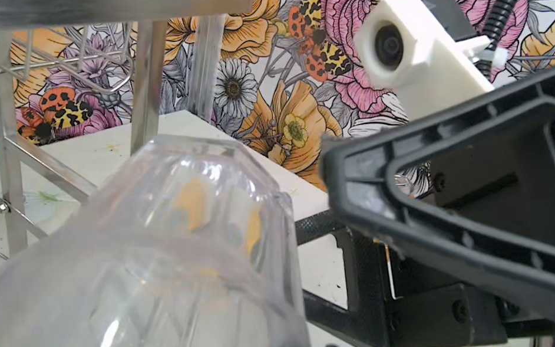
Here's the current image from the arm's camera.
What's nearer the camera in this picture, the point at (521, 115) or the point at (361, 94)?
The closer one is the point at (521, 115).
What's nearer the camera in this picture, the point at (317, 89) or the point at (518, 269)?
The closer one is the point at (518, 269).
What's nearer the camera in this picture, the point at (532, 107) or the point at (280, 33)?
The closer one is the point at (532, 107).
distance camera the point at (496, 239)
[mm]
89 millimetres.
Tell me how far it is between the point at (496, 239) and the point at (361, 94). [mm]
614 millimetres
